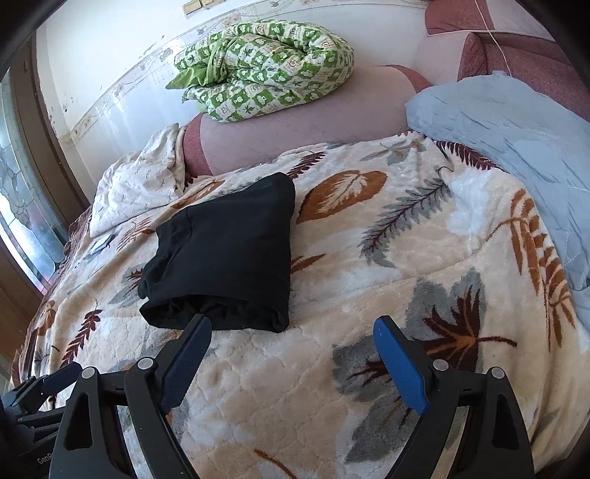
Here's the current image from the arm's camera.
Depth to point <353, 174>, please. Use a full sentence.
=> Seen from the camera, point <353, 174> lies at a depth of 0.355m.
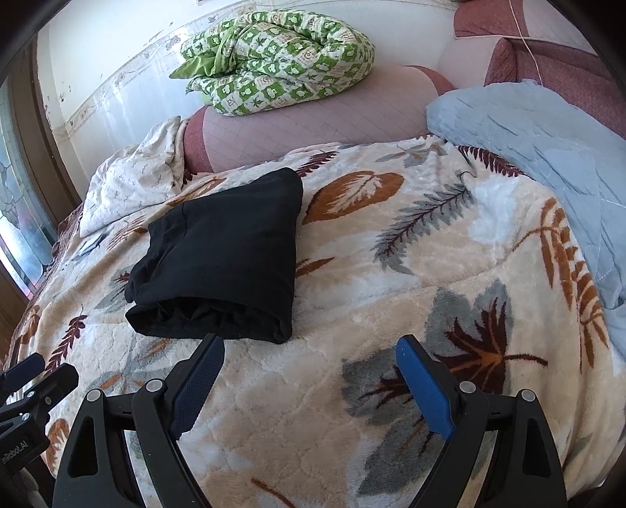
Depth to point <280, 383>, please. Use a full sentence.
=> Seen from the camera, point <280, 383> lies at a depth of 0.138m.
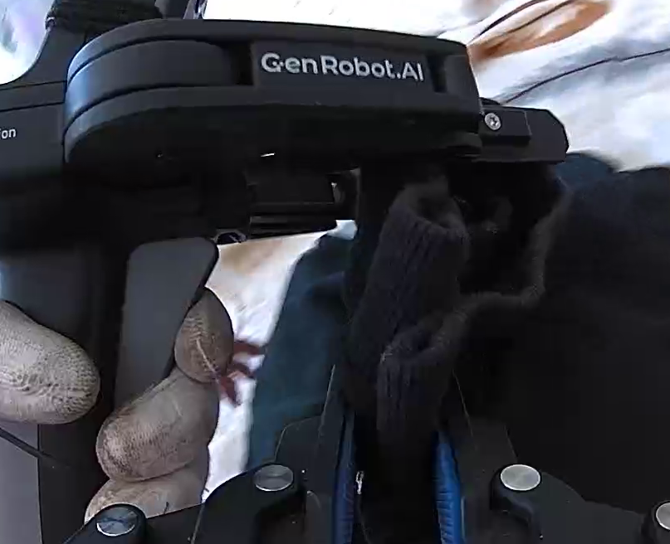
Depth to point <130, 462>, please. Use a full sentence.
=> Seen from the camera, point <130, 462> lies at a depth of 0.094m.
